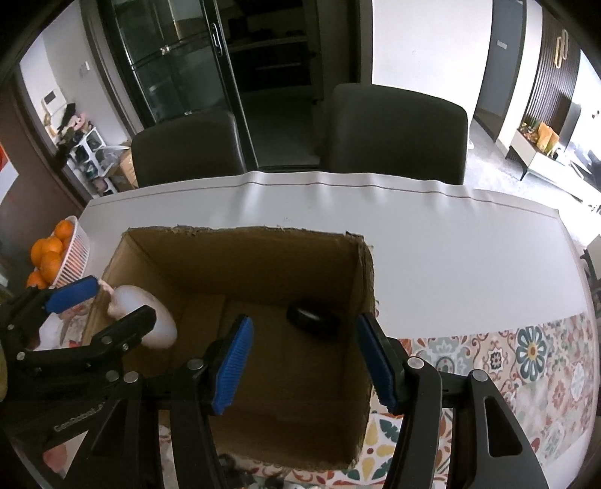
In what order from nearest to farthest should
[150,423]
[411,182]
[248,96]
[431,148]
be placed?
1. [150,423]
2. [411,182]
3. [431,148]
4. [248,96]

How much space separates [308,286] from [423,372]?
0.516 ft

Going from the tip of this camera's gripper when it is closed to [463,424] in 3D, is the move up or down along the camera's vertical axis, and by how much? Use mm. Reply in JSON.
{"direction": "down", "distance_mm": 21}

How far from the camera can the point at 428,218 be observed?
34.6 centimetres

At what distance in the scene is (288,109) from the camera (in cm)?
203.7

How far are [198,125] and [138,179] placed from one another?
0.281m

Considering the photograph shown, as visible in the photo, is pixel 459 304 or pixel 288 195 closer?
pixel 459 304

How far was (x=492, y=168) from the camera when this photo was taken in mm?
1511

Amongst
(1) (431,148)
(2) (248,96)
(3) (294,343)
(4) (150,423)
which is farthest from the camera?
(2) (248,96)

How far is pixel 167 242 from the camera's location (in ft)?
0.623

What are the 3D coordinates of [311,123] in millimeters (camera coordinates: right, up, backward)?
(68, 1205, -1820)

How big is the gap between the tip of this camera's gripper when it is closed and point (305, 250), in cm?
6.0

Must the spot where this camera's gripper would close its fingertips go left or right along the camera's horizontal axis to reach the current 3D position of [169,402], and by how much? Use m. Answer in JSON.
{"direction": "left", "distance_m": 0.047}

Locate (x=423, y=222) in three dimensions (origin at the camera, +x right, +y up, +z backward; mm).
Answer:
(197, 61, -342)

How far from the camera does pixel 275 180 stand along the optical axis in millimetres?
421

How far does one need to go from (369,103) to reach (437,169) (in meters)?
0.238

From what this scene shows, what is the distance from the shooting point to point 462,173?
478 millimetres

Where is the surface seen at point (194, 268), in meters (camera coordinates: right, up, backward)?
(-0.114, -0.009, -0.224)

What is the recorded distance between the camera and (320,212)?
37.0 centimetres

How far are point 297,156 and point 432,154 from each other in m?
1.250

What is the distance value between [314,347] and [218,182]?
1.220 feet

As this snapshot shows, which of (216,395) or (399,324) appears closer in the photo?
(216,395)

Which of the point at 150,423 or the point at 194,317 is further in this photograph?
the point at 194,317

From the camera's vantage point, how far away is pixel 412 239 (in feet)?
1.075

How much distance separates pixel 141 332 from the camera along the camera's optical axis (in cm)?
10.7

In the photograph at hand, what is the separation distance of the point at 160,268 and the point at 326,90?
1.354m

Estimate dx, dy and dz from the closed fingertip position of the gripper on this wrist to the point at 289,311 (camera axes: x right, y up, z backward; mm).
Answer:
(-16, -20, -114)
